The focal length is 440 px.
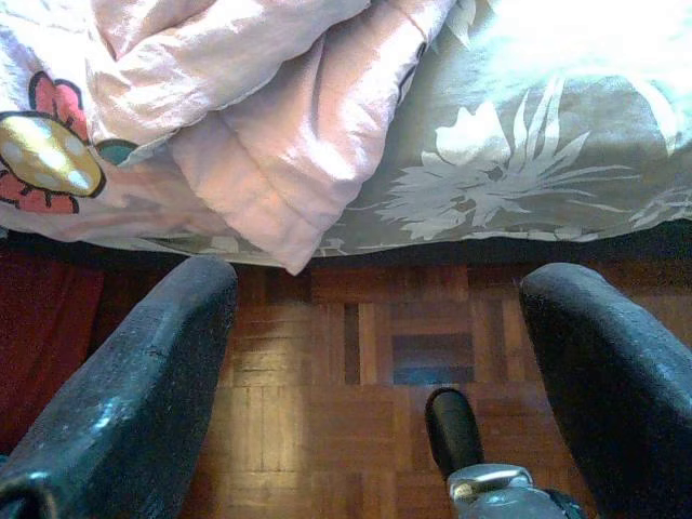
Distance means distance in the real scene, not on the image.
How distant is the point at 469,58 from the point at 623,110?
0.102m

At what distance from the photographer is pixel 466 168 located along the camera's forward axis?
0.292 m

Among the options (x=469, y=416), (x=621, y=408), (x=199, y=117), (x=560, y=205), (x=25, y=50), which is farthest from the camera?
(x=469, y=416)

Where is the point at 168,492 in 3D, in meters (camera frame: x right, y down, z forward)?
(-0.027, 0.035, 0.066)

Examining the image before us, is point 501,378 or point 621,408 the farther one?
point 501,378

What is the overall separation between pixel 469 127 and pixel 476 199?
74 mm

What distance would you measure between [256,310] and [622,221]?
0.541 m

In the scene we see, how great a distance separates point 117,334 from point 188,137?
198 mm

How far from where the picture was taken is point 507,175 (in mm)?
304

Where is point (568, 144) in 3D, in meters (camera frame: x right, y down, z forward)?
(0.142, -0.074, 0.281)

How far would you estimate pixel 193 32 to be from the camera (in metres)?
0.200

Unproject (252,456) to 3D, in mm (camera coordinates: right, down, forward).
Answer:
(-153, 316, 693)

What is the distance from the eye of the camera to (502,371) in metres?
0.676

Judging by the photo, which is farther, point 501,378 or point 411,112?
point 501,378

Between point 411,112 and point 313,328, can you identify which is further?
point 313,328

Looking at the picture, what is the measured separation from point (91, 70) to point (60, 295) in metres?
0.481

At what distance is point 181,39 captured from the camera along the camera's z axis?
201 millimetres

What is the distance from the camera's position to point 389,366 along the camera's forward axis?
0.693 m

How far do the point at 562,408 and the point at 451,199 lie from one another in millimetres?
261

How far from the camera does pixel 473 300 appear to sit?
69.9 cm

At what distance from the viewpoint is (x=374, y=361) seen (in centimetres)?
69.9

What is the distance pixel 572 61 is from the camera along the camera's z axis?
26.4cm

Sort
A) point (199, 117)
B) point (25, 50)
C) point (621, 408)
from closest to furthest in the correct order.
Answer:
point (621, 408) < point (199, 117) < point (25, 50)
